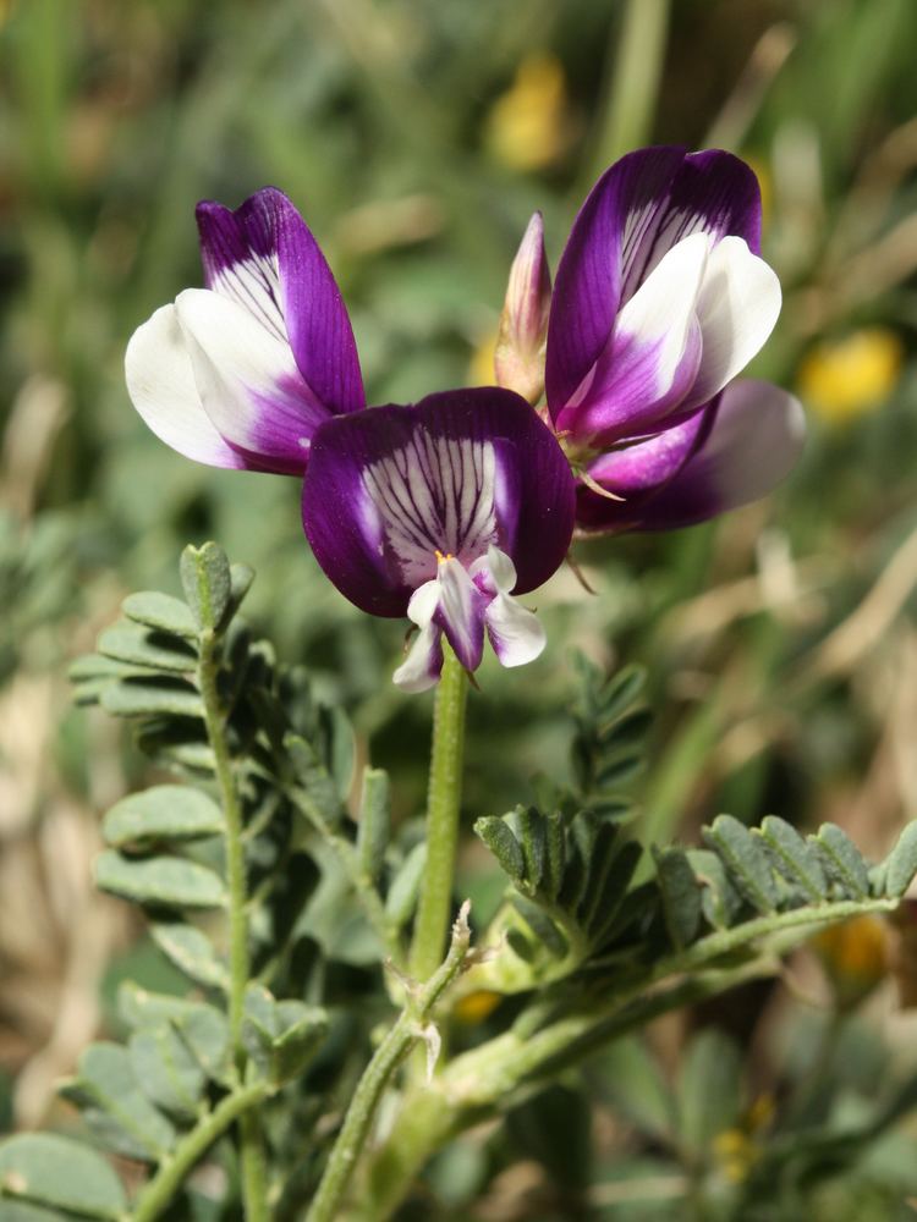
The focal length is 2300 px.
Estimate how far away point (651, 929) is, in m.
0.099
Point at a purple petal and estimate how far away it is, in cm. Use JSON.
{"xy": [636, 246], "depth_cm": 9.1}
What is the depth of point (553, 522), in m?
0.088
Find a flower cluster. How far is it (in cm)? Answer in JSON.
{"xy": [488, 446], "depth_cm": 8.7}
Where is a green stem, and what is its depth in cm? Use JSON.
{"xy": [231, 832], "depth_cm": 10.0}
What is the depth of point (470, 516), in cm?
8.9
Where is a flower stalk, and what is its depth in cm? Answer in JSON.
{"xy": [441, 818], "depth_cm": 9.5}
